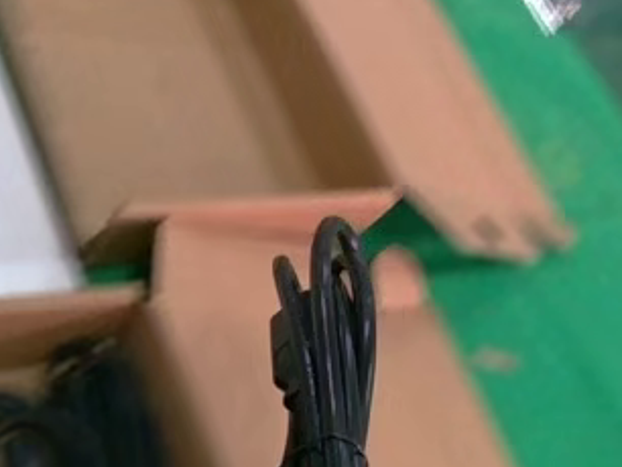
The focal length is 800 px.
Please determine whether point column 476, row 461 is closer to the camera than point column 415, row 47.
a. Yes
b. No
a
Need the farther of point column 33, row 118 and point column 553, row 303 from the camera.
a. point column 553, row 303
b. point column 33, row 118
a
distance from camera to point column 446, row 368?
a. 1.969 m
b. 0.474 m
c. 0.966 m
b
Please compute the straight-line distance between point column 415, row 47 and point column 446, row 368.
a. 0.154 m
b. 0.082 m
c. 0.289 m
c
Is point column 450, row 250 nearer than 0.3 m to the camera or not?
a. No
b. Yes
a
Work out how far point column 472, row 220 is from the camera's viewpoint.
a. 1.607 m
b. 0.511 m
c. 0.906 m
b
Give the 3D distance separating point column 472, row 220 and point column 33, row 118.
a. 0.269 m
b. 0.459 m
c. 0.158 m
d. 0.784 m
a
